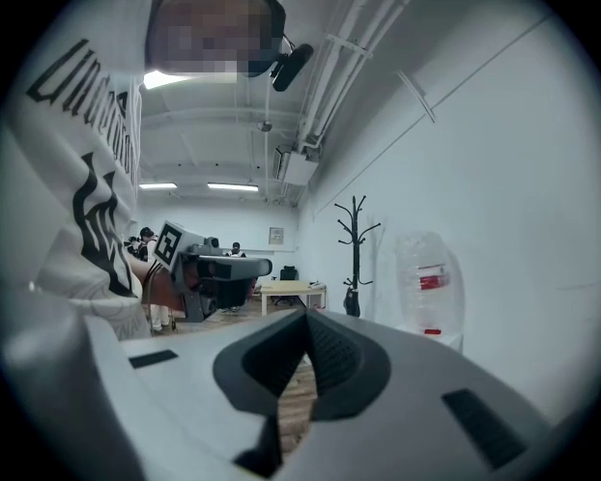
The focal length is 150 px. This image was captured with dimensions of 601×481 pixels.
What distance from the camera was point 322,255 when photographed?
239.1 centimetres

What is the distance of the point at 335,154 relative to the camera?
1.977 meters

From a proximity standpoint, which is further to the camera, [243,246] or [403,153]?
[243,246]

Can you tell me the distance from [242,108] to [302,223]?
2.748 meters

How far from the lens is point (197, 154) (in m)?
2.529

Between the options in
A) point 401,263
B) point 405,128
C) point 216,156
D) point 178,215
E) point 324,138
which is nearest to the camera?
point 401,263

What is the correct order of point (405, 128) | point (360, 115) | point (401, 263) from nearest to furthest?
1. point (401, 263)
2. point (405, 128)
3. point (360, 115)

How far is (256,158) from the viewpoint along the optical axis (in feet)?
9.405

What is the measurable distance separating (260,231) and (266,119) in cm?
300.6

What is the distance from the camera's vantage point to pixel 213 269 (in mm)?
178

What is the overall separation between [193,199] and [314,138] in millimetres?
3984

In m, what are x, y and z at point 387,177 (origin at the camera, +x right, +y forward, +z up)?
(0.734, 1.060, 0.529)

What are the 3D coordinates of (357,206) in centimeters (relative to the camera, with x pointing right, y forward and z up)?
(61.0, 149.4, 36.9)

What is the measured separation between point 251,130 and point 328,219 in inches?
81.98

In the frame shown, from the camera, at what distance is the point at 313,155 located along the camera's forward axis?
2.254m

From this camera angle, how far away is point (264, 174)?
11.042 ft

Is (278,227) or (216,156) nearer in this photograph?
(216,156)

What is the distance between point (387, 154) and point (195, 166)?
401.4cm

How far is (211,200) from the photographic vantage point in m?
3.903

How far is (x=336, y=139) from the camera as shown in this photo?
1925 mm

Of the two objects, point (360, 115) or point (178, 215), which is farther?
point (178, 215)

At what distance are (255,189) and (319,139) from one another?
6.188ft

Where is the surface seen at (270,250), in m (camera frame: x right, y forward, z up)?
(-0.879, 4.163, -0.295)
